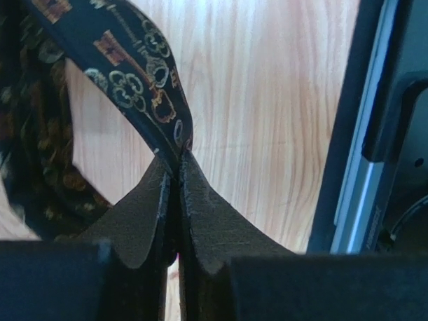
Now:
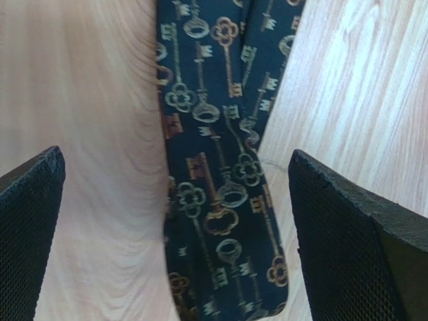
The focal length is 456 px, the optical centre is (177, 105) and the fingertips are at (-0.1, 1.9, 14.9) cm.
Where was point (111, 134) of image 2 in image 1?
out of view
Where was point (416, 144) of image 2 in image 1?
[286, 0]
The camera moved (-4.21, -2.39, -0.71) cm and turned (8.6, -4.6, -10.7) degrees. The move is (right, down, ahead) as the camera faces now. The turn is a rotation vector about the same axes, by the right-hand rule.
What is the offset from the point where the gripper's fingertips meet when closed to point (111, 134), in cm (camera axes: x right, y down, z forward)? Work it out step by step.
Match in image 1: out of view, so can't triangulate
Estimated depth ≈ 19.7 cm
Right of the camera = (x - centre x) · depth / focal length = (111 - 177) · 19.7 / 456 = -2.9 cm
Down from the camera = (y - centre y) · depth / focal length = (134 - 105) · 19.7 / 456 = 1.3 cm
From the fingertips = (right, down, depth) - fingertips = (-2.9, 1.3, 19.7) - (-0.1, 1.9, 14.9) = (-2.8, -0.6, 4.8) cm
Between the fingers? no
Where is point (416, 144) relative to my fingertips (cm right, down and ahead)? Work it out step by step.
Match in image 1: (286, 0)
Lens distortion: small
Without the rotation = (286, 0) rotated by (-8.6, 4.6, 10.7) degrees = (334, 94)
Shift in x = 334 - 416 = -82 px
Pixels from centre = 334 - 177 = 157 px
Depth = (focal length · move right - pixels from centre · move ahead) / shift = (456 · (-4.21) - 157 · (-0.71)) / (-82) = (-1919.76 - (-111.47)) / (-82) = -1808.29 / (-82) = 22.1 cm
Right of the camera = (x - centre x) · depth / focal length = (416 - 177) · 22.1 / 456 = 11.6 cm
Down from the camera = (y - centre y) · depth / focal length = (144 - 105) · 22.1 / 456 = 1.9 cm
From the fingertips = (right, down, depth) - fingertips = (11.6, 1.9, 22.1) - (-0.1, 1.9, 14.9) = (11.7, 0.0, 7.2) cm
Between the fingers? no
